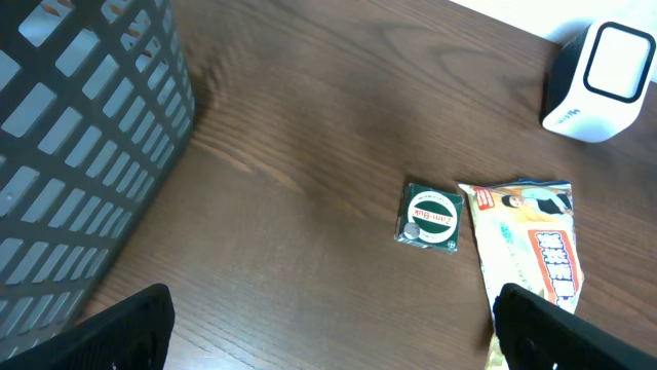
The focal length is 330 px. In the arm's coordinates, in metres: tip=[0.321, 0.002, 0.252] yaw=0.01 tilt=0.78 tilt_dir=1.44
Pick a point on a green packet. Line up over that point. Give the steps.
Green packet: pixel (429, 207)
Going straight down, the gripper lands at: (293, 296)
Gap right in the picture ≈ 0.141 m
Gap up in the picture ≈ 0.093 m
Picture right, in the arm's axes = (cos(yaw), sin(yaw)) = (cos(0.01), sin(0.01)) = (1.000, 0.010)
Picture up, in the arm's axes = (-sin(yaw), cos(yaw)) = (-0.010, 1.000)
Move = gap right × picture right + gap up × picture up = 0.141 × (1.000, 0.010) + 0.093 × (-0.010, 1.000) = (0.140, 0.094) m
New position = tip + move = (0.321, 0.002) + (0.140, 0.094) = (0.461, 0.096) m
Distance to move = √(0.140² + 0.094²) = 0.169 m
Lined up to begin with (within 0.02 m)? 0.169 ≥ 0.02, so no
